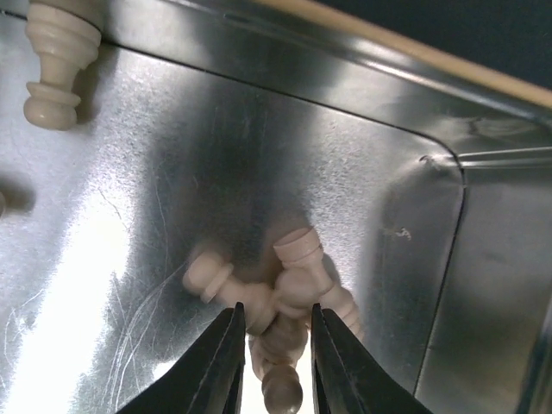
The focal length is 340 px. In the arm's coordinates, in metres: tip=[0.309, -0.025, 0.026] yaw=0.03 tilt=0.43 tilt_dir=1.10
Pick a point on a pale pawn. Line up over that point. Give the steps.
Pale pawn: at (210, 279)
Spot straight below the gripper: (274, 316)
Gap right in the image ≈ -0.019 m
Gap up in the image ≈ 0.011 m
Image right, in the arm's axes = (cos(yaw), sin(yaw)) = (cos(0.03), sin(0.03)) = (1.000, 0.030)
Image up, in the arm's axes = (-sin(yaw), cos(yaw)) = (-0.030, 1.000)
Move = gap right · image right + gap up · image up = -0.019 · (1.000, 0.030) + 0.011 · (-0.030, 1.000) = (-0.019, 0.010) m
Goal = tip + move = (0.309, -0.025) + (-0.019, 0.010) = (0.290, -0.015) m
Distance to move = √((-0.019)² + 0.010²) = 0.021 m
Already lined up (within 0.02 m)? 0.021 ≥ 0.02, so no
